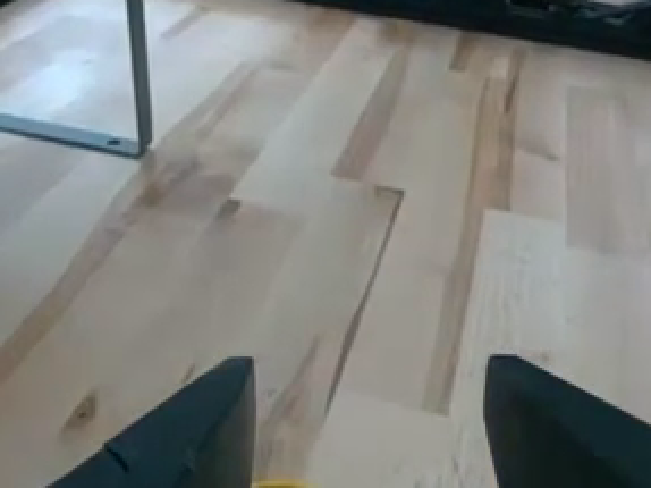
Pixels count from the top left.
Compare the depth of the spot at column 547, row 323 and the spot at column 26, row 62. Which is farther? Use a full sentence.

In this photo, of the spot at column 547, row 323 and the spot at column 26, row 62, the more distant one is the spot at column 26, row 62.

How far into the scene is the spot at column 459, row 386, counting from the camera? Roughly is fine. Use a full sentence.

From the lens, the spot at column 459, row 386 is about 289mm away.

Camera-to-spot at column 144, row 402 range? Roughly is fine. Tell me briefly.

The depth of the spot at column 144, row 402 is 269mm.

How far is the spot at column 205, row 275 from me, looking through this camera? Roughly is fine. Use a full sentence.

The spot at column 205, row 275 has a depth from the camera of 333mm.

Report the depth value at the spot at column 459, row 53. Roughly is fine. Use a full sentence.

Measured from the camera, the spot at column 459, row 53 is 583mm away.

